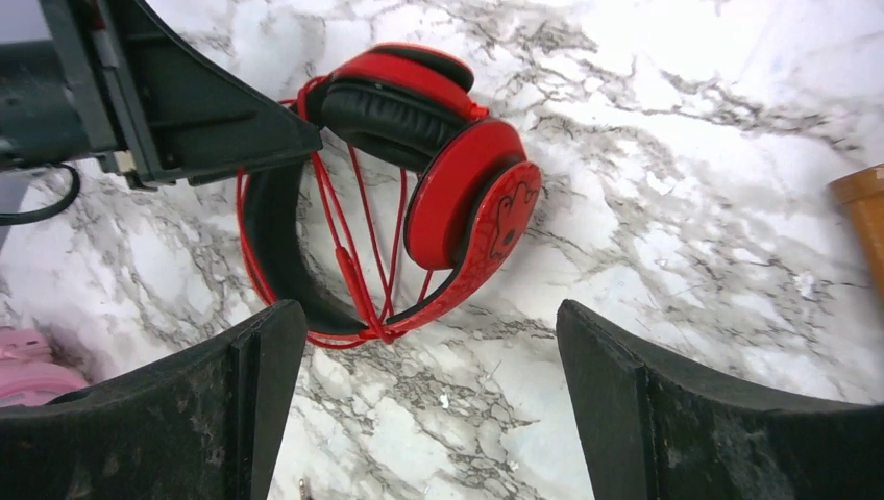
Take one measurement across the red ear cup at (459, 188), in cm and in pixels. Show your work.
Actual size ≈ 7.8 cm
Edges: (413, 259), (504, 122)
Apparent size = √((504 − 413)² + (259 − 122)²) = 164 px
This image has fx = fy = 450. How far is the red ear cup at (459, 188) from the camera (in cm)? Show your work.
Depth = focal length × actual size / apparent size = 450 × 7.8 / 164 = 21.4 cm
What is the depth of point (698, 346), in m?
0.240
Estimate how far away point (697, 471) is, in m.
0.066
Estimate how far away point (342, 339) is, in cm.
26.8
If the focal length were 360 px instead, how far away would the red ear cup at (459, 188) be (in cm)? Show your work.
Depth = focal length × actual size / apparent size = 360 × 7.8 / 164 = 17.1 cm
